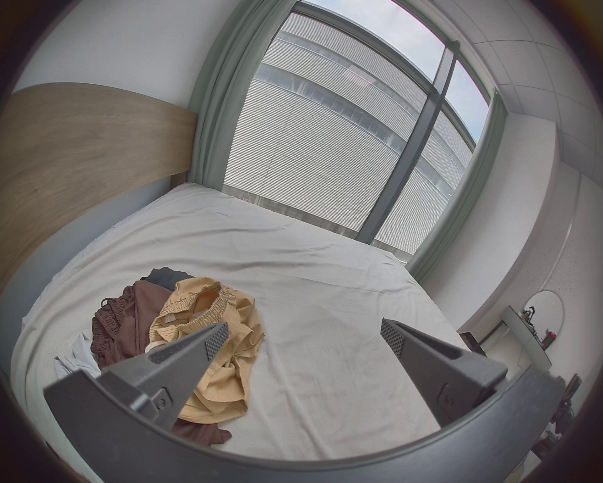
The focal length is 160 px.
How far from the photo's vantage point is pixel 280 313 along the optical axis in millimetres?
470

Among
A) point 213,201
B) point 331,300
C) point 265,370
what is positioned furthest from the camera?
point 213,201

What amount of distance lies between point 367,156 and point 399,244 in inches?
38.83

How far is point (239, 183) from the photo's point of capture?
1.18 metres

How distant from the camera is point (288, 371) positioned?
1.073ft

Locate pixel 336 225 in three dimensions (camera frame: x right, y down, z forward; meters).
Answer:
(0.329, -0.153, 1.515)

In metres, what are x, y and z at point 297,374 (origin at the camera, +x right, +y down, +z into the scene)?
(-0.009, 0.326, 0.327)

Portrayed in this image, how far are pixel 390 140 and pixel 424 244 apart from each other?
45.77 inches

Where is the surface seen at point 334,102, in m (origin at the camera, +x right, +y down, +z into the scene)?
(0.255, -1.058, 0.989)

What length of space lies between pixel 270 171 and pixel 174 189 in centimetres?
69.2

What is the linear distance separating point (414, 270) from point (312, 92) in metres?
2.03

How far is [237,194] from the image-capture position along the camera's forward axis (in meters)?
1.22

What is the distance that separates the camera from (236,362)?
268 mm

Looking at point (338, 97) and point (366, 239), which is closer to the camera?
point (338, 97)

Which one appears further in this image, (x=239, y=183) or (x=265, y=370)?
(x=239, y=183)

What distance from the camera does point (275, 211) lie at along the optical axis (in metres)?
1.34

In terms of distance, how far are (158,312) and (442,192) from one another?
224.0cm

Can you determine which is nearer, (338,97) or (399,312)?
(399,312)

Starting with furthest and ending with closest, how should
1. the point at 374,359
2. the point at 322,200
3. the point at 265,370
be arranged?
the point at 322,200, the point at 374,359, the point at 265,370

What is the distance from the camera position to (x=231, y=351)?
0.880 feet

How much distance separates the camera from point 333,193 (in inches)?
53.50

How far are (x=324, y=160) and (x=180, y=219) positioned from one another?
42.68 inches

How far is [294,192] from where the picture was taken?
130.2 centimetres
